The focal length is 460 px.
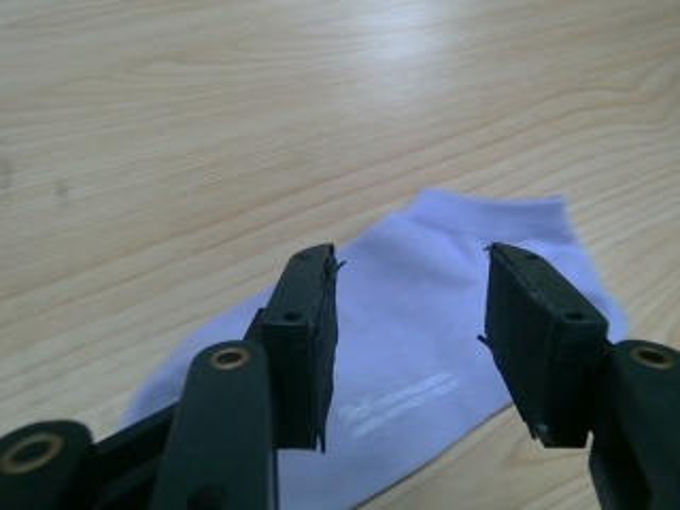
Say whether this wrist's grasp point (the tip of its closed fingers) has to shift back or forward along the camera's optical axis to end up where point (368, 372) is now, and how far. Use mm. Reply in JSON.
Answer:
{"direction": "forward", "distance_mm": 48}

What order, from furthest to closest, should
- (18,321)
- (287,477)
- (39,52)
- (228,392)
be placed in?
(39,52), (18,321), (287,477), (228,392)

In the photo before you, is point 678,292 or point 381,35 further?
point 381,35

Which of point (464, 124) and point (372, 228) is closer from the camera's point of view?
point (372, 228)

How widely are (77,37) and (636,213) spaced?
29.2 centimetres

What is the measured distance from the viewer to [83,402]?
15.8 cm

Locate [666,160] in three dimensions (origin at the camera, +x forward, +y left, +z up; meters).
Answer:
(0.222, -0.164, 0.048)

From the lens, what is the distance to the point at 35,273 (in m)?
0.180

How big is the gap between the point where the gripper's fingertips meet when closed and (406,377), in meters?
0.060

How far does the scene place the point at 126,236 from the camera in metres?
0.189

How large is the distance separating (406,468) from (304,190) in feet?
0.389

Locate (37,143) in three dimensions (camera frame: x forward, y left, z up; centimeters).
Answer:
(21.1, 13.4, 4.9)

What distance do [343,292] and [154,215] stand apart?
8.6cm

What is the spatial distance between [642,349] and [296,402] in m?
0.054

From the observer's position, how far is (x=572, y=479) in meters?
0.149

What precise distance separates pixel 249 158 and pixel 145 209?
50 millimetres

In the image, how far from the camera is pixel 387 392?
0.516 ft

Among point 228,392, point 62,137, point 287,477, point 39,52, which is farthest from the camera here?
point 39,52

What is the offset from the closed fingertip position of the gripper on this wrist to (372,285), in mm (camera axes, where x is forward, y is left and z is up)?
(63, 3, -4)

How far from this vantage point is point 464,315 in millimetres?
171

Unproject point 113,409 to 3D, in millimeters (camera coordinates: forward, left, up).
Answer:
(157, 75, -51)

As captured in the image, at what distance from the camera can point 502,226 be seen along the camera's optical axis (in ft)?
0.617

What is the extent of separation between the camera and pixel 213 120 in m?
0.222

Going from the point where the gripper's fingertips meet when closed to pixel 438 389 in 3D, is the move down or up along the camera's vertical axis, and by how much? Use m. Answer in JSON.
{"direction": "down", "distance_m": 0.040}

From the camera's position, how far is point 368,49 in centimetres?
25.2

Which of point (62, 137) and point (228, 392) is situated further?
point (62, 137)

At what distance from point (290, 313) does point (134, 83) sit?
20.4 cm
